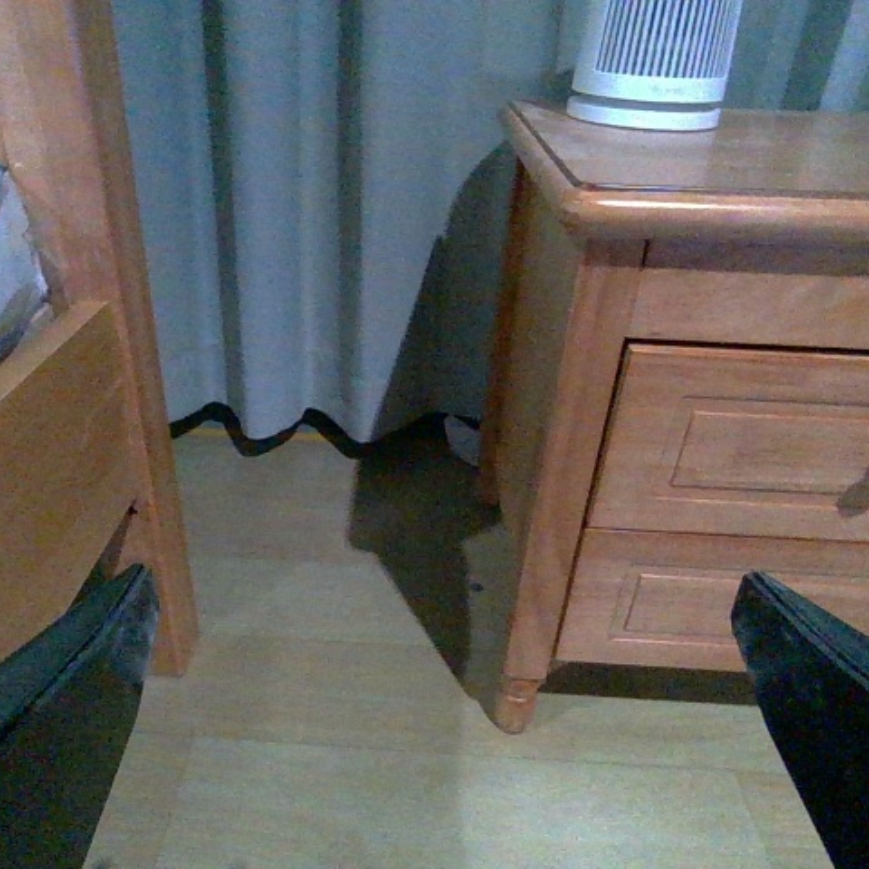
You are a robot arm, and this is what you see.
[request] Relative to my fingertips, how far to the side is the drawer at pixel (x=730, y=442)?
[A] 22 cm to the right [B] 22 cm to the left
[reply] A
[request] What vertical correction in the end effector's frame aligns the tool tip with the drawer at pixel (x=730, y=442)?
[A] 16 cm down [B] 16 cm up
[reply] A
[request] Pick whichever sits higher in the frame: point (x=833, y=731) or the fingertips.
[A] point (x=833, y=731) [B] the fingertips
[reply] B
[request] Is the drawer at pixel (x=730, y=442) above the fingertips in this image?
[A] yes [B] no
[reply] A
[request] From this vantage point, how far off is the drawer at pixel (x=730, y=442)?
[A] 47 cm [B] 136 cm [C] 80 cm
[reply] A
